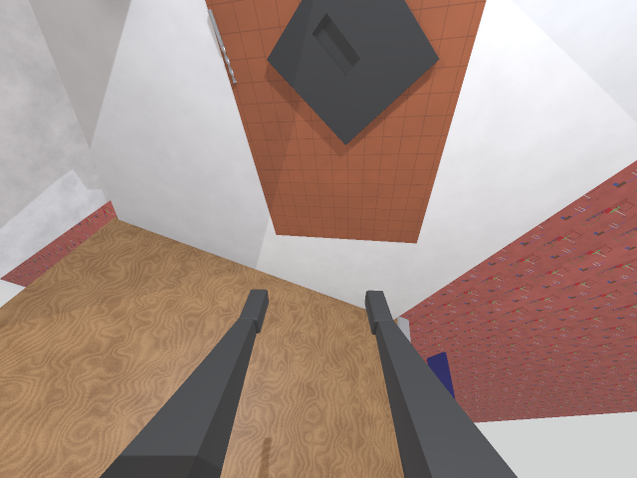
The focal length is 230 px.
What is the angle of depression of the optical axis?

44 degrees

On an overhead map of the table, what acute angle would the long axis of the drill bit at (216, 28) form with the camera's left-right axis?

80 degrees

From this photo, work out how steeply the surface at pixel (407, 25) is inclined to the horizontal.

0 degrees

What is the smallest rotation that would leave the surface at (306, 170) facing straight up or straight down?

0 degrees

